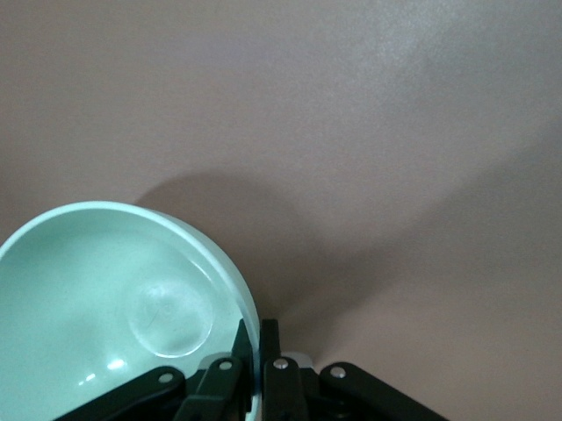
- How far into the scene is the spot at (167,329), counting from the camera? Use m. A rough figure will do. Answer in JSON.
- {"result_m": 0.18}
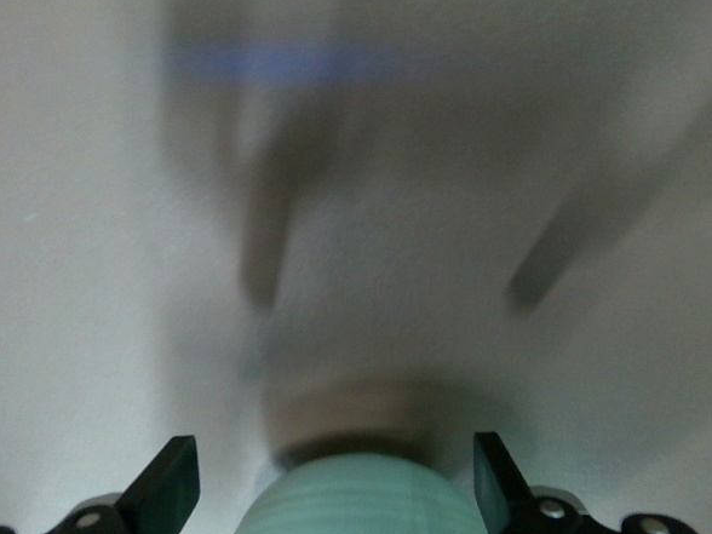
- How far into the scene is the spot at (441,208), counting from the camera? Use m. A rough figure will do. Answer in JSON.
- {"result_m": 0.14}
